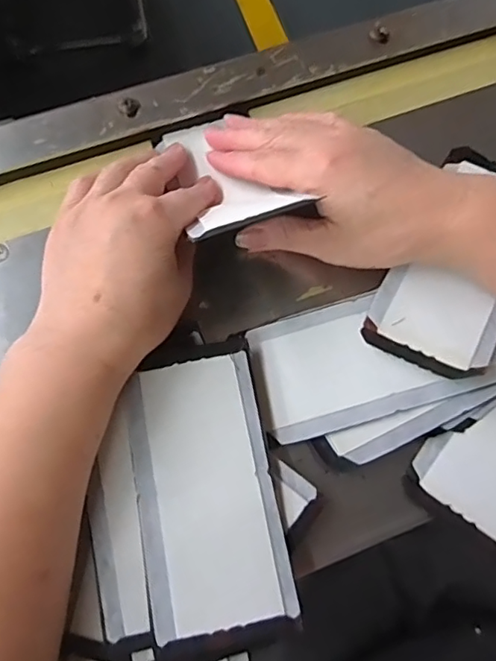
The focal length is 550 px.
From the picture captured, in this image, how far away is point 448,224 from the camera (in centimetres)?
29.2

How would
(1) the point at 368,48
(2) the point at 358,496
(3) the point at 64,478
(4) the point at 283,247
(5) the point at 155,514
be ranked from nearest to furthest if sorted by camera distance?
(3) the point at 64,478, (5) the point at 155,514, (2) the point at 358,496, (4) the point at 283,247, (1) the point at 368,48

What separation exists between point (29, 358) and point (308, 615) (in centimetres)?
30.7

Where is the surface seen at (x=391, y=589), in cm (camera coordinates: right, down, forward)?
(11.6, 20.9, 44.1)

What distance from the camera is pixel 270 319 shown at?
0.330m

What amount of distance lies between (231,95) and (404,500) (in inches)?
10.93

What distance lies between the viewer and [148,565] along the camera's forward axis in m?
0.262

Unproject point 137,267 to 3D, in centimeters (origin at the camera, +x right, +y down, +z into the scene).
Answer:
(-5.4, -3.1, 26.7)

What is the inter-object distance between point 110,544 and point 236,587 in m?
0.065

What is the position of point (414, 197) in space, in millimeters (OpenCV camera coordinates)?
(87, -70, 292)

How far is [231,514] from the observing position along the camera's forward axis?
27.2cm

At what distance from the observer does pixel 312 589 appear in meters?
0.427

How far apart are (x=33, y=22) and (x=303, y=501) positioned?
5.165ft

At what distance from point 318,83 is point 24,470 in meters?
0.311

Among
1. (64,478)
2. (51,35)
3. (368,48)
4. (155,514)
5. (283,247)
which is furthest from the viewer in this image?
(51,35)

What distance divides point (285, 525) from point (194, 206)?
0.594 feet

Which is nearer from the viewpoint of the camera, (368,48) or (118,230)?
(118,230)

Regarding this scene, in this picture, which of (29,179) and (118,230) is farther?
(29,179)

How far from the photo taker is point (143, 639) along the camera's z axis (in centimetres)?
25.2

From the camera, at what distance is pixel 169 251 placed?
11.14 inches

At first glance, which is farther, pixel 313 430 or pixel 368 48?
pixel 368 48

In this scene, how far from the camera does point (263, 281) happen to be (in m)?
0.338

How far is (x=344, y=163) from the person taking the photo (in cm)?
29.8
